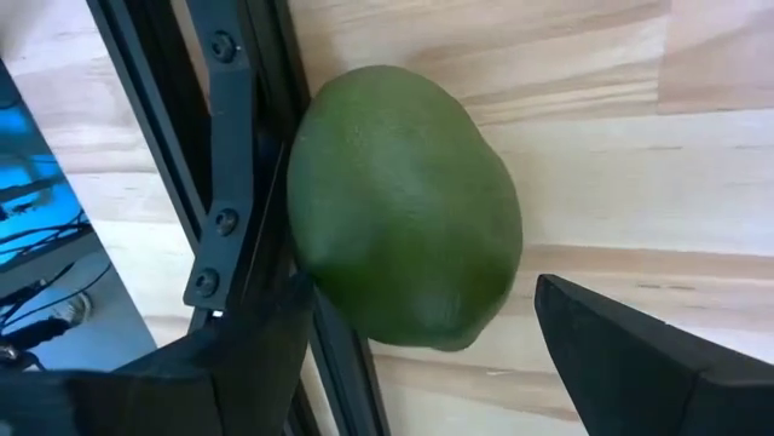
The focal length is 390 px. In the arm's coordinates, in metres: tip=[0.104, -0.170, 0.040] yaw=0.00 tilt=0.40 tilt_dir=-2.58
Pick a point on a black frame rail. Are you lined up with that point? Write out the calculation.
Black frame rail: pixel (248, 182)
Spot straight below the gripper: (426, 290)
Error right in the image ≈ -0.051 m
Error up in the image ≈ 0.026 m
Image right, in the arm's axes = (cos(yaw), sin(yaw)) = (cos(0.00), sin(0.00)) = (1.000, 0.000)
Image up, in the arm's axes = (-sin(yaw), cos(yaw)) = (0.000, 1.000)
Move = error right × image right + error up × image up = -0.051 × (1.000, 0.000) + 0.026 × (0.000, 1.000) = (-0.051, 0.026) m
New position = tip + move = (0.104, -0.170) + (-0.051, 0.026) = (0.053, -0.144) m
Distance to move = √((-0.051)² + 0.026²) = 0.057 m
Lined up (within 0.02 m)? 0.057 ≥ 0.02, so no
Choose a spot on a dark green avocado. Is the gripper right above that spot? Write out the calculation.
Dark green avocado: pixel (405, 206)
Spot straight below the gripper: (426, 290)
Error right in the image ≈ -0.004 m
Error up in the image ≈ 0.029 m
Image right, in the arm's axes = (cos(yaw), sin(yaw)) = (cos(0.00), sin(0.00)) = (1.000, 0.000)
Image up, in the arm's axes = (-sin(yaw), cos(yaw)) = (0.000, 1.000)
Move = error right × image right + error up × image up = -0.004 × (1.000, 0.000) + 0.029 × (0.000, 1.000) = (-0.004, 0.029) m
New position = tip + move = (0.104, -0.170) + (-0.004, 0.029) = (0.100, -0.141) m
Distance to move = √((-0.004)² + 0.029²) = 0.029 m
Lined up (within 0.02 m)? 0.029 ≥ 0.02, so no
